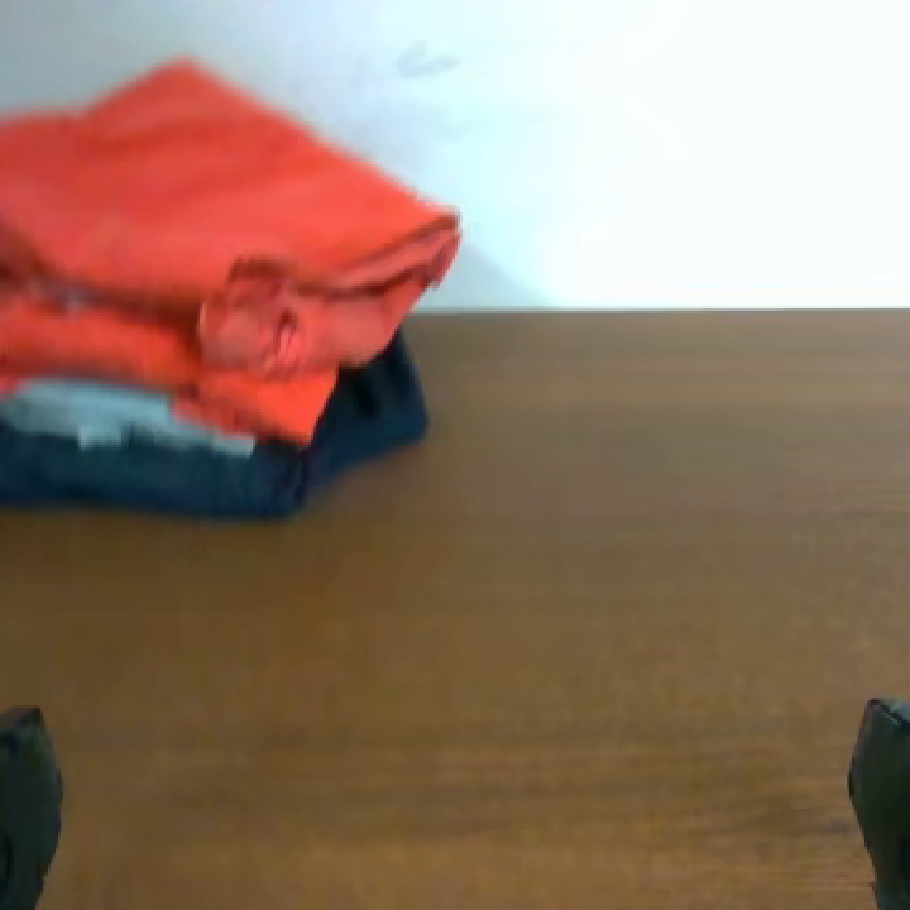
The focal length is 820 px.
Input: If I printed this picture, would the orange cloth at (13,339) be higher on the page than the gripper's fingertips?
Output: yes
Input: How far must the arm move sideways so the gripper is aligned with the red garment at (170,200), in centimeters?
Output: 13.9 cm left
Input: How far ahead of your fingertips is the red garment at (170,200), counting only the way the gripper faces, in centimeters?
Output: 33.2 cm
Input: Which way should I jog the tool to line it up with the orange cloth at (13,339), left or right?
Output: left
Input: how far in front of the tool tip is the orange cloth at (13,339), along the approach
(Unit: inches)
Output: 10.9 in
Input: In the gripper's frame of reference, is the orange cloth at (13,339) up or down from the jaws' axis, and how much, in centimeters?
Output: 4.1 cm down
